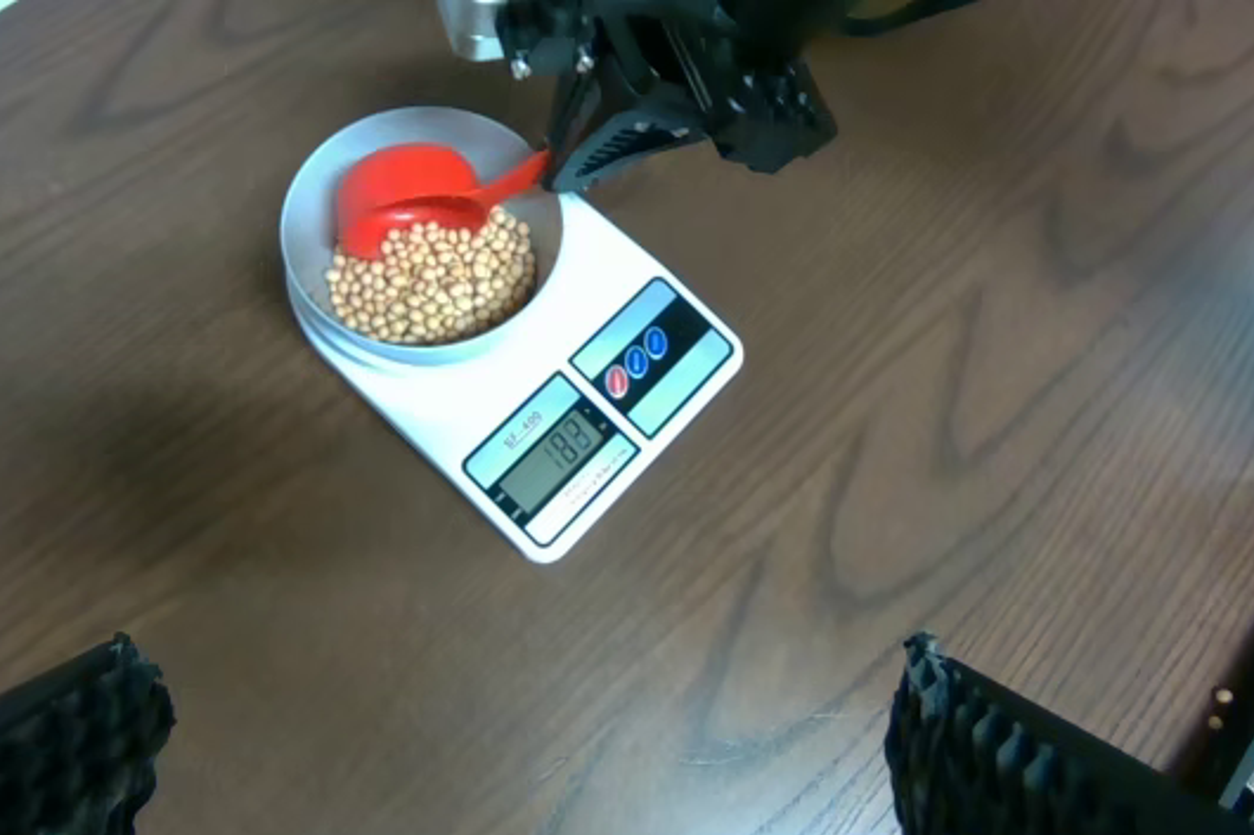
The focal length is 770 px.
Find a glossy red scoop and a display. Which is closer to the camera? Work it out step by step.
Glossy red scoop: at (410, 185), depth ≈ 32.8 cm
Display: at (571, 438), depth ≈ 36.4 cm
Depths: 32.8 < 36.4
Answer: glossy red scoop
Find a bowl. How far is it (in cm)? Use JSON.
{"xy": [441, 126], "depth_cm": 36.7}
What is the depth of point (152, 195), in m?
0.418
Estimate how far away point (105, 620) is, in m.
0.345
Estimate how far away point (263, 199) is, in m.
0.420
